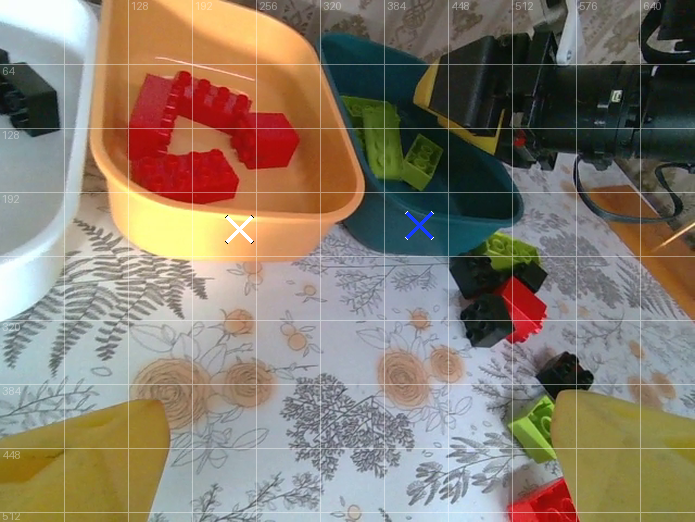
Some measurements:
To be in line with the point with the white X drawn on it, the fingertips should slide 6.6 cm to the left.
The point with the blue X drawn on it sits 31.3 cm from the camera.
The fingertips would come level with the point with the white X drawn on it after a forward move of 15.6 cm.
